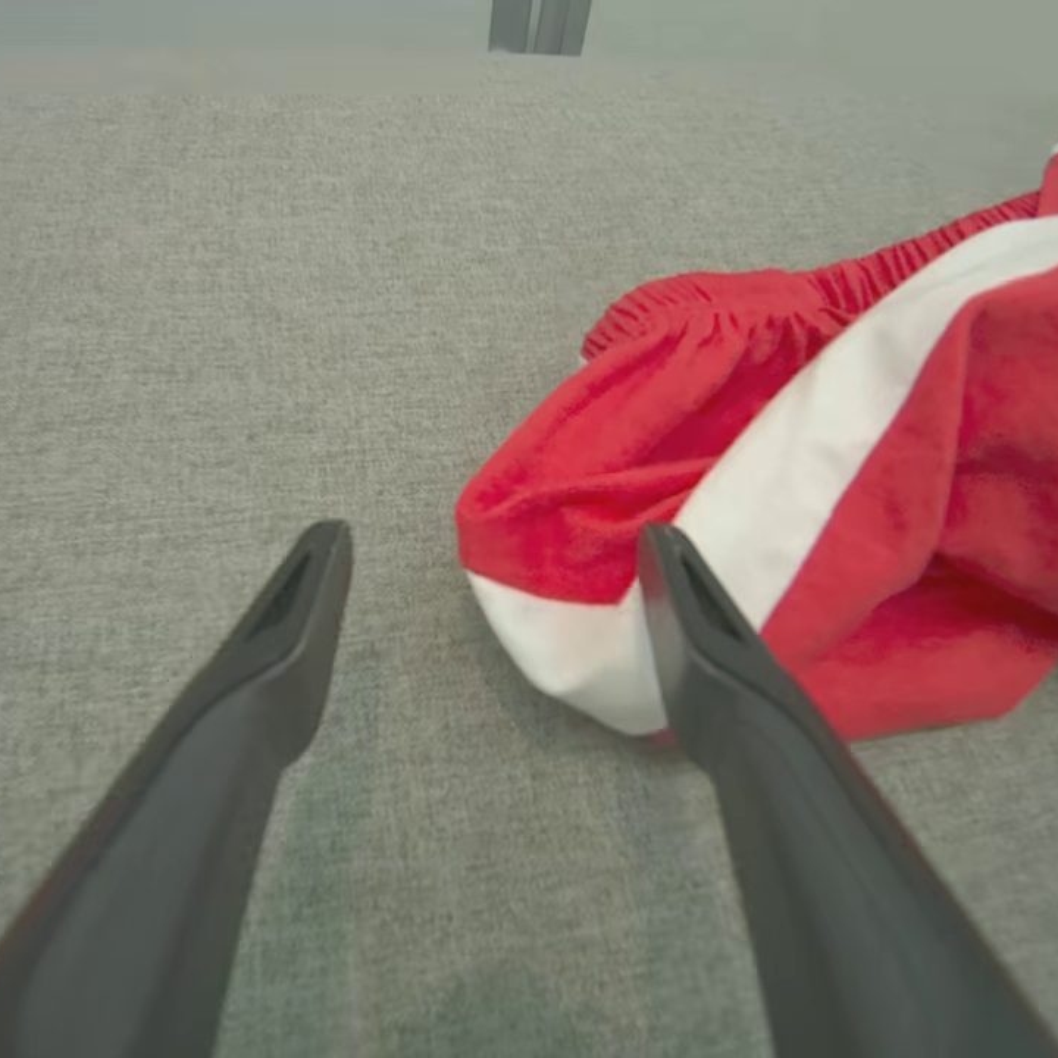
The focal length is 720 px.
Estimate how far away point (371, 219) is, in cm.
20.5
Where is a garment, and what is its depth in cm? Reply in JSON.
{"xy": [986, 438], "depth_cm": 11.4}
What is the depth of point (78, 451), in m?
0.150
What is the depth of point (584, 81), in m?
0.284
